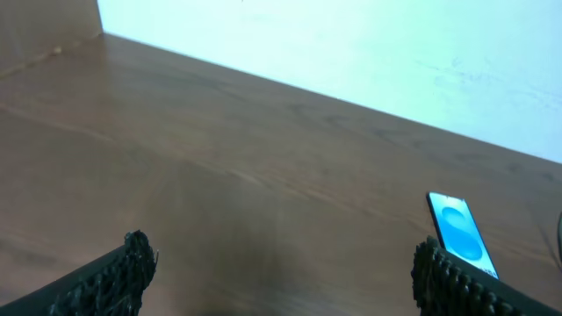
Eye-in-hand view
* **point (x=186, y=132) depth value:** 513mm
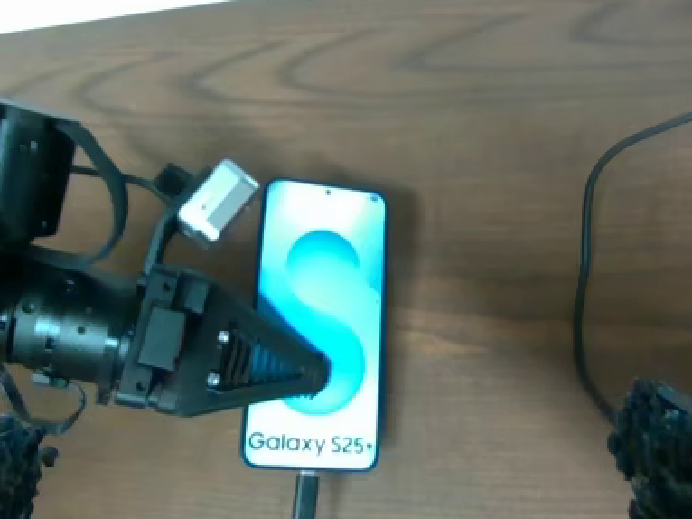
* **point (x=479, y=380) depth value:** 366mm
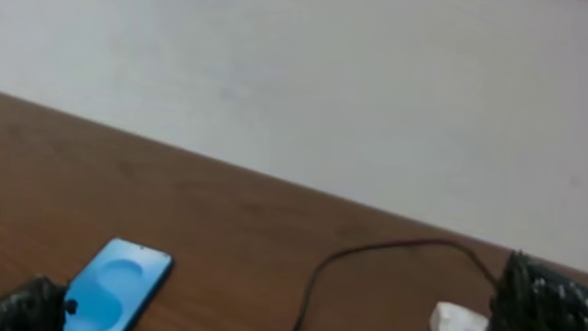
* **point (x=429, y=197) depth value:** 672mm
